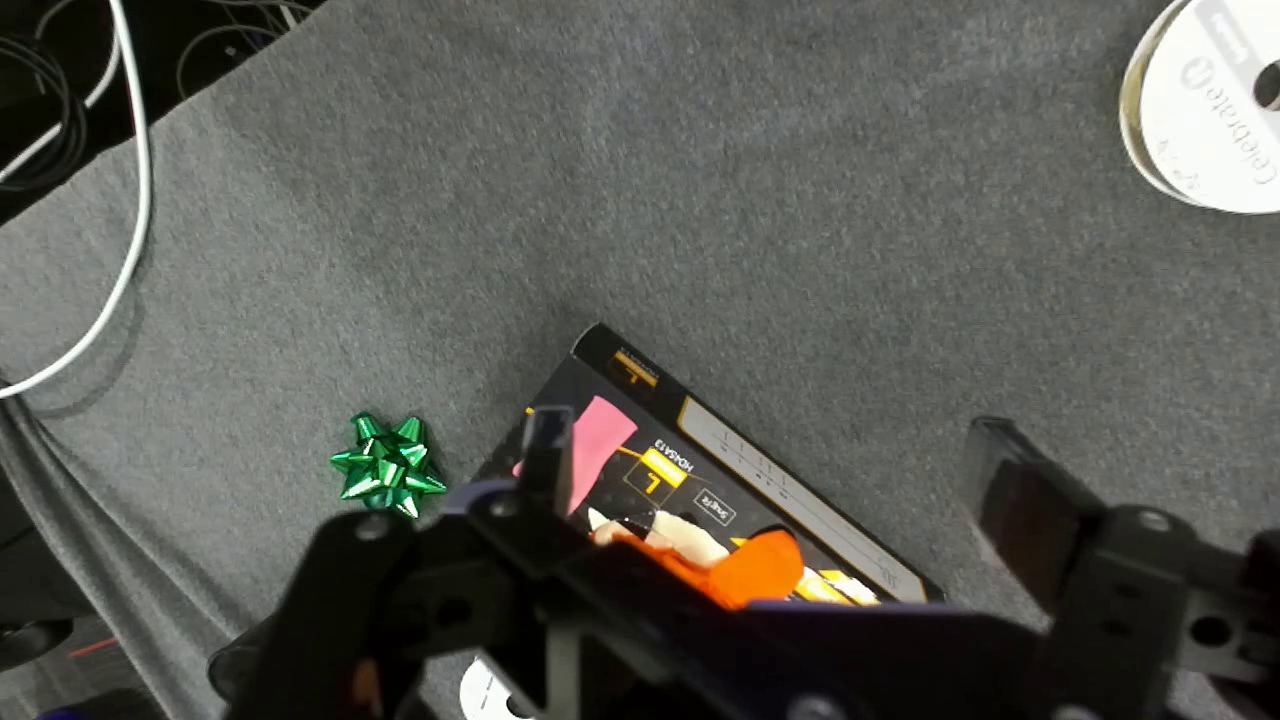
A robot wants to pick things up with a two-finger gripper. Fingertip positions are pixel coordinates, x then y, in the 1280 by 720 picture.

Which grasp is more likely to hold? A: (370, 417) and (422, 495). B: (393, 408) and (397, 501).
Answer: B

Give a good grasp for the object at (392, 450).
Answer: [[394, 396], [398, 512]]

